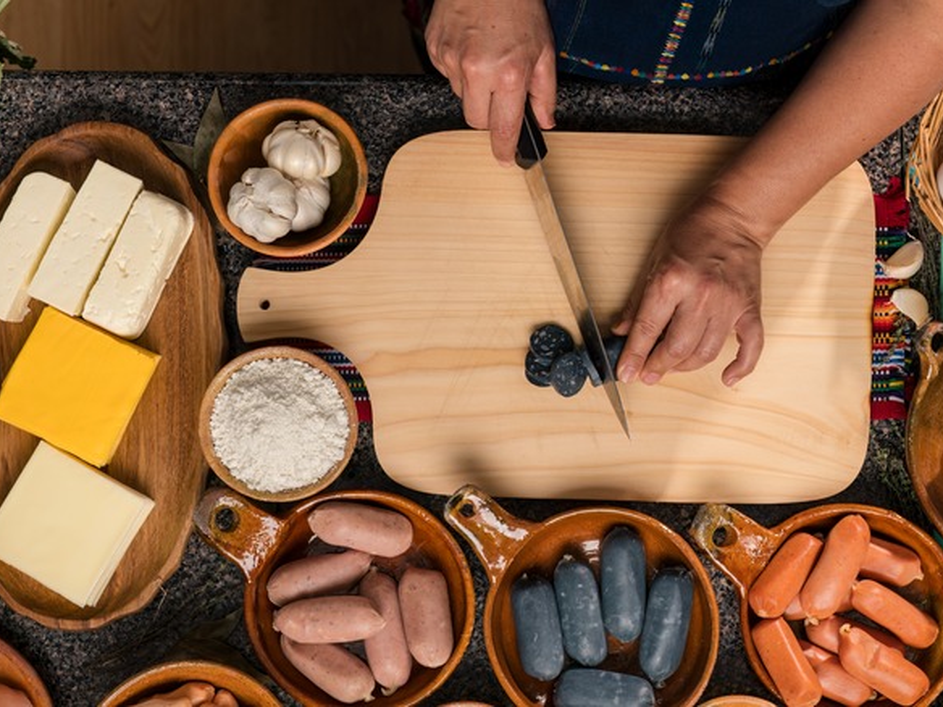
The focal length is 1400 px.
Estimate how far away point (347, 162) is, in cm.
102.3
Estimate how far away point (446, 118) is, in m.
1.05
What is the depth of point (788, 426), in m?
1.03
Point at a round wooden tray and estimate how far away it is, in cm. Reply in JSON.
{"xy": [157, 414], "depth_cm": 102.6}
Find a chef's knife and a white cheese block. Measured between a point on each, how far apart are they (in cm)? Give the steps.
Chef's knife: at (565, 259), depth ≈ 100.8 cm
White cheese block: at (65, 525), depth ≈ 99.9 cm
Difference in the image plane ≈ 40.4 cm
Depth difference = 100.8 − 99.9 = 0.9 cm
Straight-line distance = √(difference in the image plane² + depth difference²) = √(40.4² + 0.9²) = 40.4 cm
